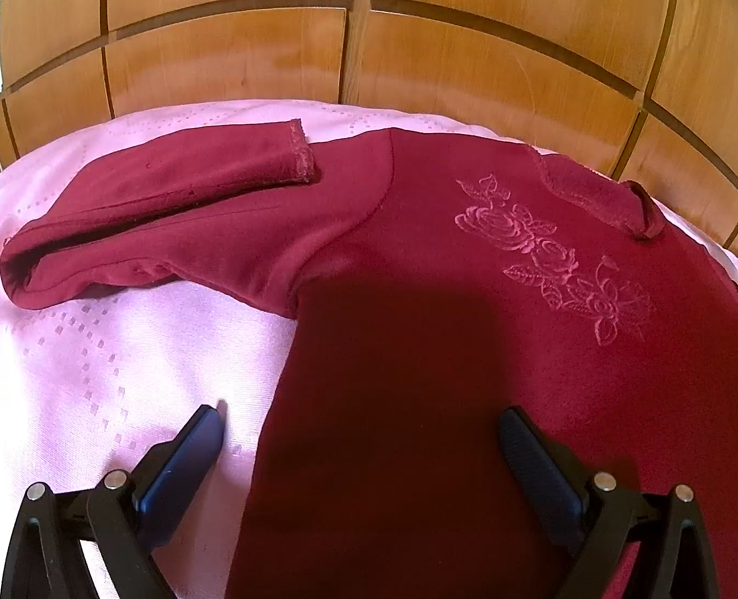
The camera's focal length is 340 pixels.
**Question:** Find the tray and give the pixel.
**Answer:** The camera can't see the tray from here.

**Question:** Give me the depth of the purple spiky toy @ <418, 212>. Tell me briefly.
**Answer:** I don't see a purple spiky toy.

